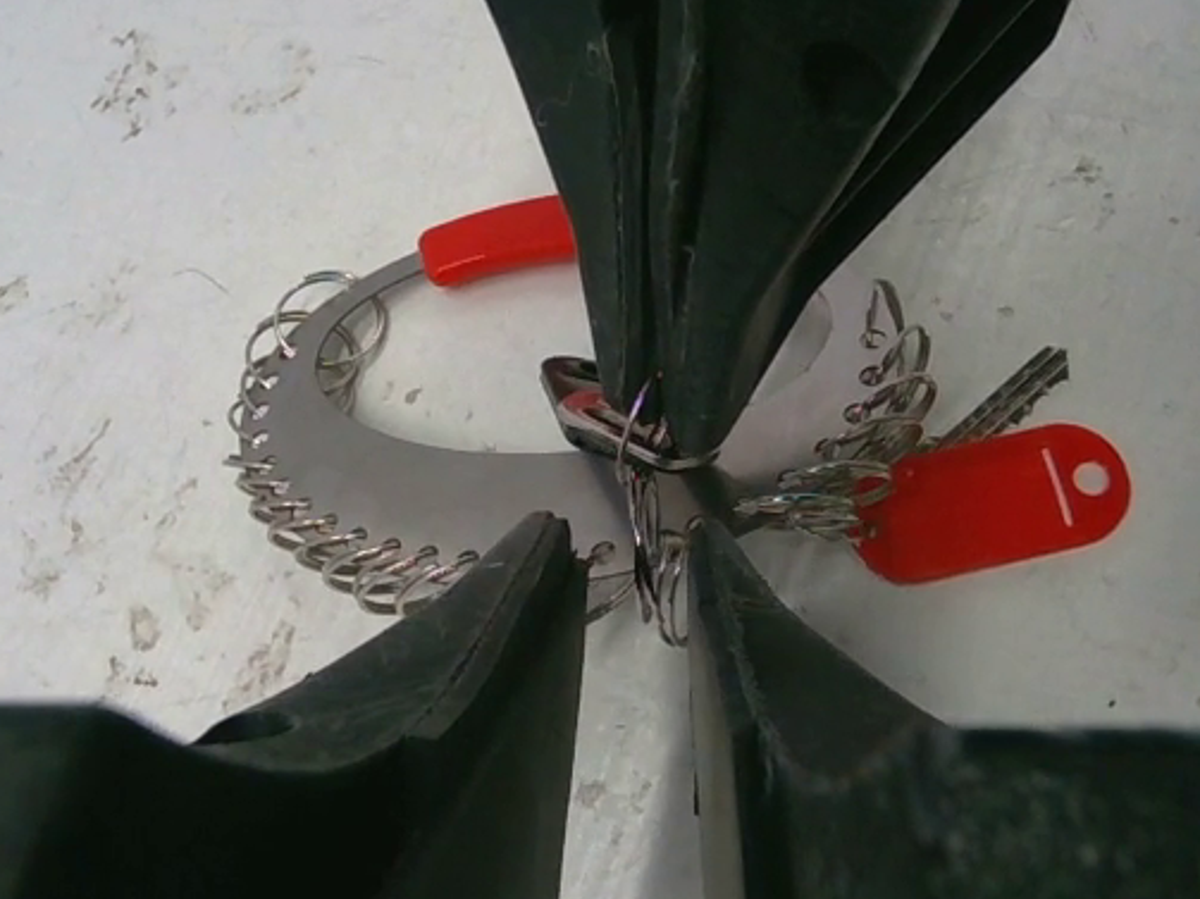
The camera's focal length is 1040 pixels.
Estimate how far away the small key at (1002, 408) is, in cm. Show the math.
Real span ≈ 2.6 cm
Opposite edges: (958, 445), (1065, 357)
Apparent span = √((1065 - 958)² + (445 - 357)²) = 139 px
Distance from the camera = focal length · real span / apparent span = 1040 · 2.6 / 139 = 19.5 cm
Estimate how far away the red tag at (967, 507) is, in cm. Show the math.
Real span ≈ 4.5 cm
Opposite edges: (870, 530), (1124, 472)
Apparent span = √((1124 - 870)² + (530 - 472)²) = 261 px
Distance from the camera = focal length · real span / apparent span = 1040 · 4.5 / 261 = 17.9 cm
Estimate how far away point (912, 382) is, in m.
0.194
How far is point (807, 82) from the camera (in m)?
0.086
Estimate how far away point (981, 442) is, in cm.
18.6
